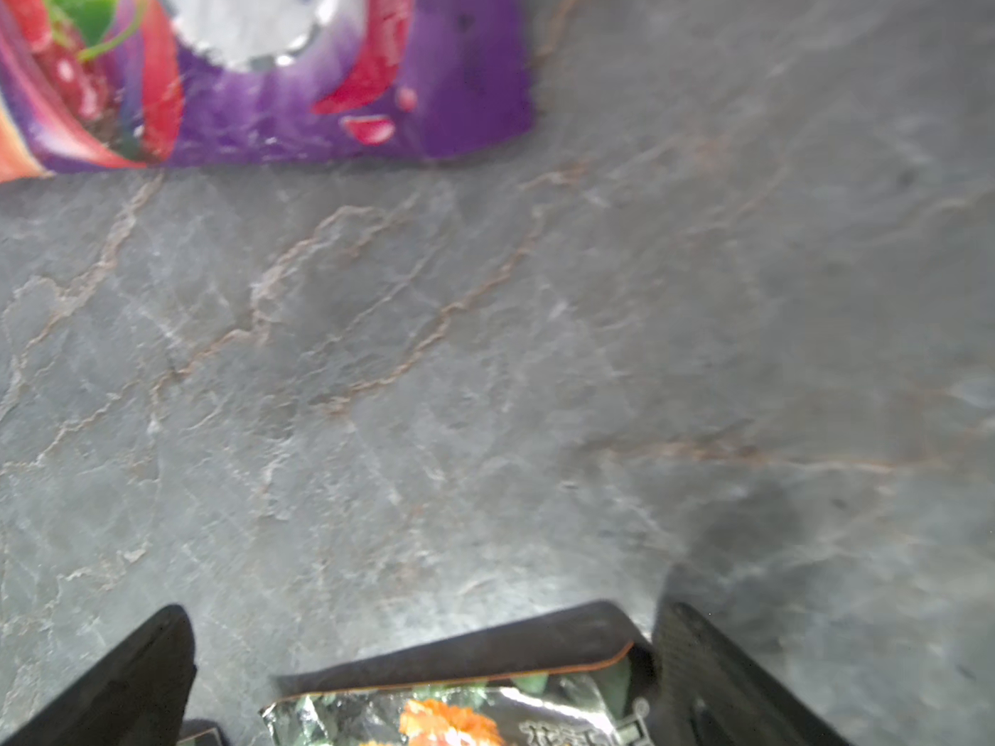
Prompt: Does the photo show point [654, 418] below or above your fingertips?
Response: Above

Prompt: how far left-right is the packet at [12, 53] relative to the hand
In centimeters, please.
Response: Left 8.1 centimeters

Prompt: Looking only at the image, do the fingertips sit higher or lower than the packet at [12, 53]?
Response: Lower

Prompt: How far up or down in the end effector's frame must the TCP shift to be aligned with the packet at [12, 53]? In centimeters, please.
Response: Up 9.6 centimeters

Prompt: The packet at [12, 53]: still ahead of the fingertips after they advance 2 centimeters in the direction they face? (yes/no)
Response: Yes

